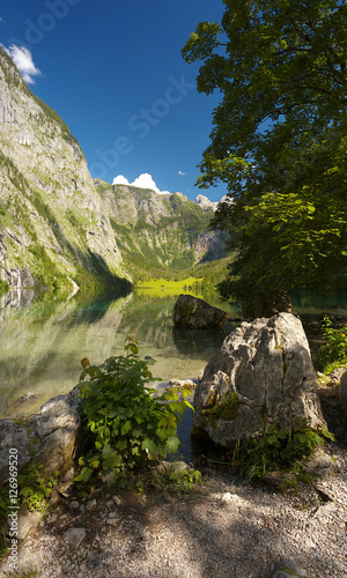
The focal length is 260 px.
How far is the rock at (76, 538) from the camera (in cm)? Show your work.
Edge pixels: (63, 536), (85, 536)
True size: about 30.2 cm
Size in the image = 85 - 63 = 22 px
Distance = focal length * true size / size in the image = 260 * 30.2 / 22 = 356.9 cm
